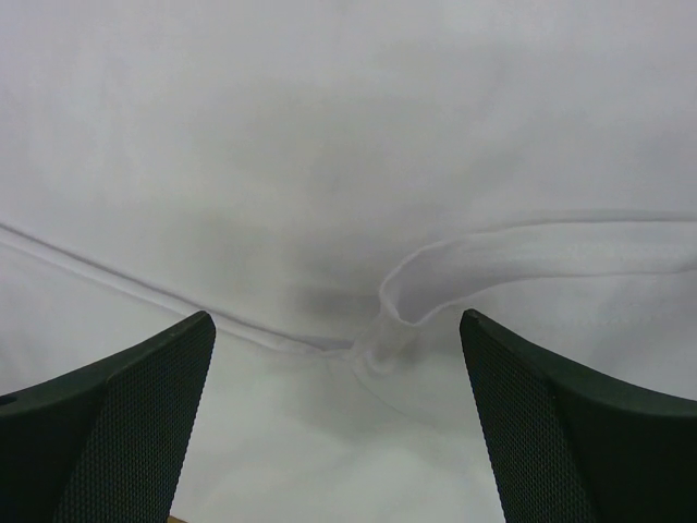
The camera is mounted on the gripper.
Input: How much distance separates the camera from pixel 463,243? No need to be exact.
Output: Pixel 463,243 sits about 17 cm away.
Input: I need to know if pixel 451,147 is closer than 10 cm to the camera. (Y/N)
Output: N
Input: Estimate, in the real 3D scene, the distance from pixel 145,157 to pixel 77,355. No need to be exact.
Output: Roughly 12 cm.
Input: What's the distance from my viewpoint to pixel 379,386? No need to be exact.
Output: Maybe 19 cm.
Input: Measure pixel 463,243 to pixel 379,386, straight line. No need to be exact.
Output: approx 7 cm
Input: Of pixel 145,157 and pixel 77,355, which lies nearer to the camera?
Output: It looks like pixel 145,157 is nearer.
Input: Find the depth of pixel 359,429. No need to be exact.
Output: 20 cm, roughly.
